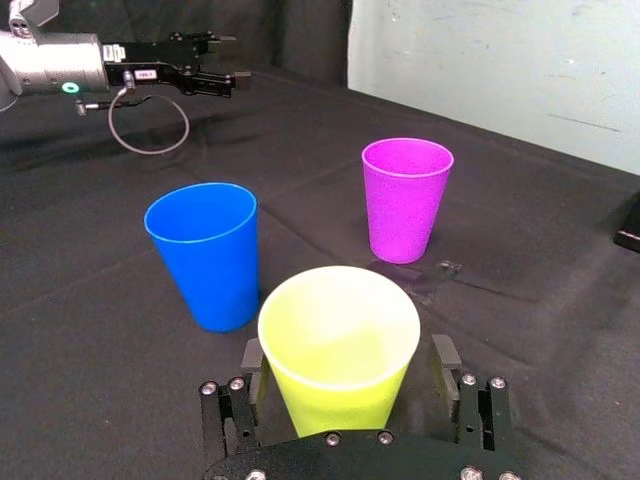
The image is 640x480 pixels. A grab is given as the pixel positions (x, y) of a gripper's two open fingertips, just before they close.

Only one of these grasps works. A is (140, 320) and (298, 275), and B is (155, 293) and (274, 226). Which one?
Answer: B

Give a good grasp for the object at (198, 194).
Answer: [[139, 266], [277, 234]]

